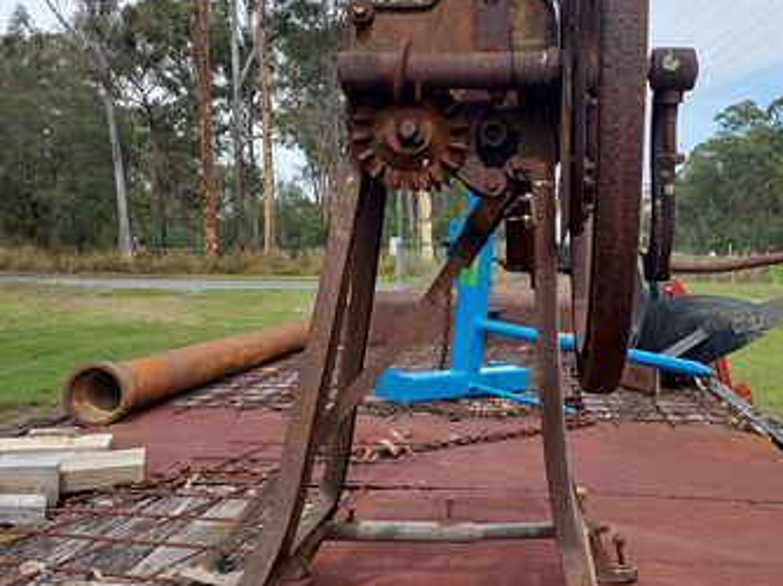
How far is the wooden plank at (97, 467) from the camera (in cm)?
342.4
